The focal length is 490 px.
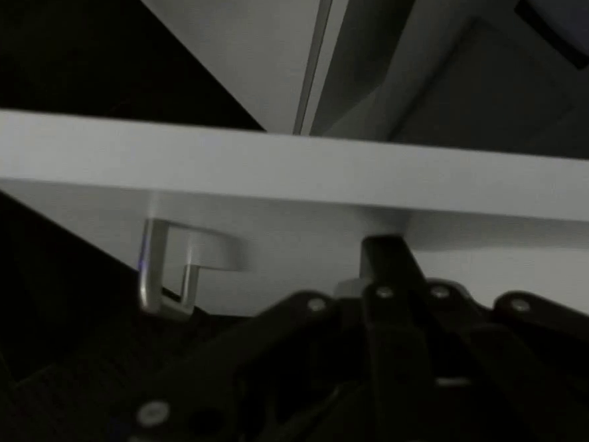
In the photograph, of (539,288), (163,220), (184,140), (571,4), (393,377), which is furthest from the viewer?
(571,4)

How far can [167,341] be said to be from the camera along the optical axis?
979 mm

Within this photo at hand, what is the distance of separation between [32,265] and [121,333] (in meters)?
0.22

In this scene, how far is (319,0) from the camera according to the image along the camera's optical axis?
519mm

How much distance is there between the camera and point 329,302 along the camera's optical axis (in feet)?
0.40

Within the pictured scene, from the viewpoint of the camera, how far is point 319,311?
0.12m

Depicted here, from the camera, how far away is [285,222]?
0.15 metres

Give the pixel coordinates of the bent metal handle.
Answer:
(153, 268)

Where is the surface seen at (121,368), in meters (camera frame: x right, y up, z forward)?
(-0.338, -0.288, 0.954)

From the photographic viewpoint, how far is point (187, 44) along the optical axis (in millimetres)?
960

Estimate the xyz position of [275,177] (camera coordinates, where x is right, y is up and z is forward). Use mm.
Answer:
(-5, 12, 132)

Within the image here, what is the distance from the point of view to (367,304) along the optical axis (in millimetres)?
121

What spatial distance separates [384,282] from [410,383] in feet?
0.16

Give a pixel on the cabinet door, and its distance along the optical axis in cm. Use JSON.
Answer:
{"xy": [291, 168], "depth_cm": 13.3}

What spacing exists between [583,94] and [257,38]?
17.22 inches

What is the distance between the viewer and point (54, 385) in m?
0.93

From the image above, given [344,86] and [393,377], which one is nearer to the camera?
[393,377]

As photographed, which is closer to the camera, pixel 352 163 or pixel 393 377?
pixel 393 377

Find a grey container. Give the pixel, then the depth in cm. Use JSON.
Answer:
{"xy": [482, 96], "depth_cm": 54.3}

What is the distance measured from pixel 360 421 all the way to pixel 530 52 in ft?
1.48
